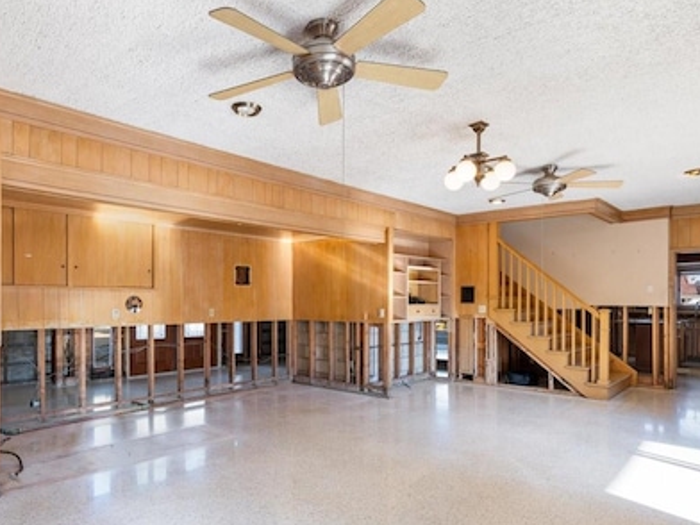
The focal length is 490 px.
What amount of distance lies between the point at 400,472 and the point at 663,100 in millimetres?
3278

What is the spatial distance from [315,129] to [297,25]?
1502mm

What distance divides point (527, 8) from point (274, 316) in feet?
19.9

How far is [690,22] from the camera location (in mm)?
2702

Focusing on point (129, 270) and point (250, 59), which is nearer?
point (250, 59)

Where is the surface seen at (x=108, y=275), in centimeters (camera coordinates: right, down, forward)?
(-298, 18, 590)

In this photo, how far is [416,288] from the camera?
8.30 m

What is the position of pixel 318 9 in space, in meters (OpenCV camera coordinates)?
(-0.16, -1.19, 2.47)

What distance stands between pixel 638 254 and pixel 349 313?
461 centimetres

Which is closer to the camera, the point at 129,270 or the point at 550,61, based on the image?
the point at 550,61

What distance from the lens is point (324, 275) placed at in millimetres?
7749

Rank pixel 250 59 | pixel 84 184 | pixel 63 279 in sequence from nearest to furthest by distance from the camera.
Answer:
pixel 250 59 → pixel 84 184 → pixel 63 279

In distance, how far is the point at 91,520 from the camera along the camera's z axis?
2779mm

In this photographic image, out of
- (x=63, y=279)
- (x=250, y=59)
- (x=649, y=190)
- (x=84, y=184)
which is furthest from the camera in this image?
(x=649, y=190)

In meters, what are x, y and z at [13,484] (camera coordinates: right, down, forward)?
(-2.44, 1.61, 3.30)

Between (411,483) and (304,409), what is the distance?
263 centimetres

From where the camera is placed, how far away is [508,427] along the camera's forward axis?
5.13 metres

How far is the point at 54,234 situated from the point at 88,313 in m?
0.98

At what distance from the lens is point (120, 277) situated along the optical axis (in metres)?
6.02

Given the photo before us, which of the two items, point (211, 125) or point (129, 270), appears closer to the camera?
point (211, 125)

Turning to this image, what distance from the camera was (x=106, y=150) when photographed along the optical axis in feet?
12.6

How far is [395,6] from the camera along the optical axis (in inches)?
81.2

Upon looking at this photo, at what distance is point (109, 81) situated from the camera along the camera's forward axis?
3.17m
